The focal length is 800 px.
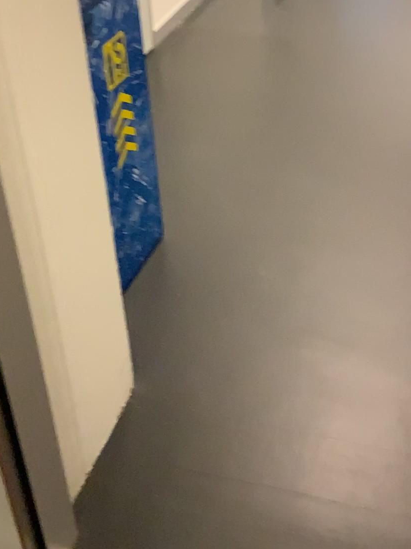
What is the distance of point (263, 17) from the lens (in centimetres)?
442

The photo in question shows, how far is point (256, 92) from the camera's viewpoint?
357 centimetres

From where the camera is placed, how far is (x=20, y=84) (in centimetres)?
132

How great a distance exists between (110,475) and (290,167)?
4.96 feet

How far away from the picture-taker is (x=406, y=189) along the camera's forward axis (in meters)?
2.78

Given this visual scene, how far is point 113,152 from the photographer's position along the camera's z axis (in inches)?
84.1

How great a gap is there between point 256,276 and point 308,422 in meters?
0.61

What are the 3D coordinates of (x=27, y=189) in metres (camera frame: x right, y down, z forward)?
(-0.31, -0.15, 1.38)

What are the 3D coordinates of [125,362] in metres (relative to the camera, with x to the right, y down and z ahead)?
(-0.19, 0.21, 1.96)

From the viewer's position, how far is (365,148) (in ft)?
10.00

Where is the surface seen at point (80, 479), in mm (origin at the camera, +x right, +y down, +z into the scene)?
(-269, 436, 1765)

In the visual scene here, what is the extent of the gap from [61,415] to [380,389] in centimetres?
84

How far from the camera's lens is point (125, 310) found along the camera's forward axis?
89.7 inches

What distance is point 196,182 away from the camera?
9.56ft

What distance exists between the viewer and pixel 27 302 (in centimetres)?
138
